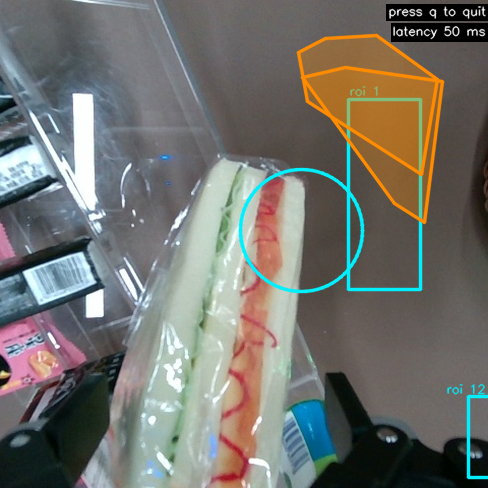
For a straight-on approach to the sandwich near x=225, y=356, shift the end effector 3 mm right and 17 mm up.
